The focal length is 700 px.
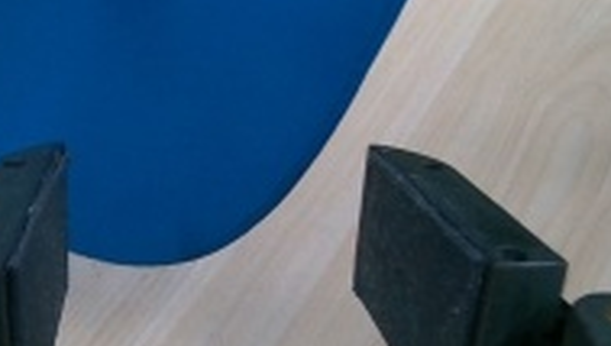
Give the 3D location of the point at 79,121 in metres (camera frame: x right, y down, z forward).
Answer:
(-0.054, -0.012, 0.161)

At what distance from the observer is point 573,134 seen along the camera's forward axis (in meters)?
0.271

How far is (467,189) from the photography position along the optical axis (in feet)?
0.329

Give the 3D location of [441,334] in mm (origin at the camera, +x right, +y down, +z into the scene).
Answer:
(16, 20, 90)

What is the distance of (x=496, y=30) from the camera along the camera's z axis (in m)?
0.304

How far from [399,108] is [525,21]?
0.082 m

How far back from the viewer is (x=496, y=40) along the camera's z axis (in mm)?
299

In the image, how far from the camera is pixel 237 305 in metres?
0.198

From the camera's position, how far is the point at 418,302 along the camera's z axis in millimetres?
96

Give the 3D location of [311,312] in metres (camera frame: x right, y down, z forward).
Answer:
(0.001, 0.040, 0.202)

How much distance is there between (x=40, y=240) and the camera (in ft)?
0.279

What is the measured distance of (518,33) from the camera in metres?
0.305

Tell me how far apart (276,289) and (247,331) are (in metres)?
0.016

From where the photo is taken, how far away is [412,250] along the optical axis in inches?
3.86
